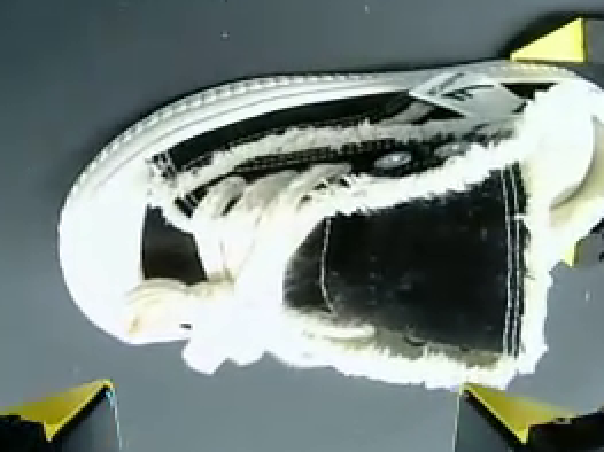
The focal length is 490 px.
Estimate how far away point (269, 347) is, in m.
0.16
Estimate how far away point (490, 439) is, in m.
0.09
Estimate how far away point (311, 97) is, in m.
0.19
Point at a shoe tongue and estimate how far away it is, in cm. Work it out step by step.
Position in the image: (430, 271)
Edge pixels: (299, 250), (524, 262)
Apparent span = sqrt((524 - 299)**2 + (262 - 250)**2) = 225 px
True span ~ 6.5 cm
Depth = focal length * true span / apparent span = 490 * 6.5 / 225 = 14.2 cm
